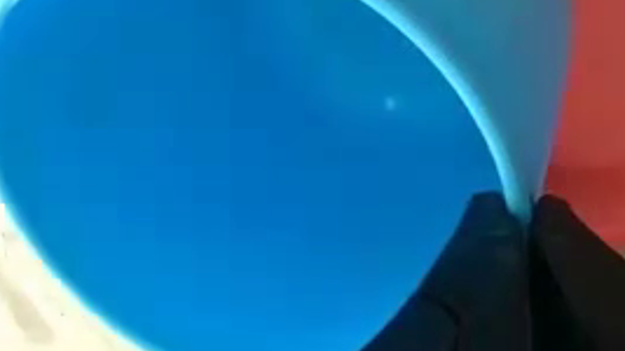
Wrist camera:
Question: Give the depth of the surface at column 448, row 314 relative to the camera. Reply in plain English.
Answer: Roughly 7.0 centimeters.

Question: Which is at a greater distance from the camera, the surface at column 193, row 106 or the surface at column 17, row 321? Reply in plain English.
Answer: The surface at column 17, row 321 is more distant.

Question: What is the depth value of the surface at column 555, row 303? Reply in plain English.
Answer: About 7.7 centimeters from the camera.

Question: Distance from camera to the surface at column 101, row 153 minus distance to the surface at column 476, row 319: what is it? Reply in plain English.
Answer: It's 6.7 centimeters deeper.

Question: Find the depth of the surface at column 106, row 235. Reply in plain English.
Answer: Looks like 13.6 centimeters.

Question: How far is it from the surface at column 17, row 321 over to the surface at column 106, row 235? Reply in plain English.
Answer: ~33.5 centimeters

